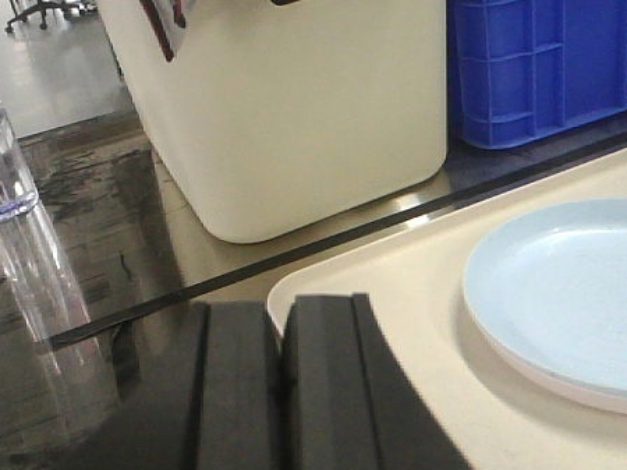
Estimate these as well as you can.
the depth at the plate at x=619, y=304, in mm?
419 mm
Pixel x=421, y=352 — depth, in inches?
16.6 in
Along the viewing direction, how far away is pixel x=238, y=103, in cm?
47.2 cm
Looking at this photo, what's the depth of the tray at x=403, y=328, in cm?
44.1 cm
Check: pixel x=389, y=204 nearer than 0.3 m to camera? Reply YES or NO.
NO
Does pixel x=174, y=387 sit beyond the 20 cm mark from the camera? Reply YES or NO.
NO
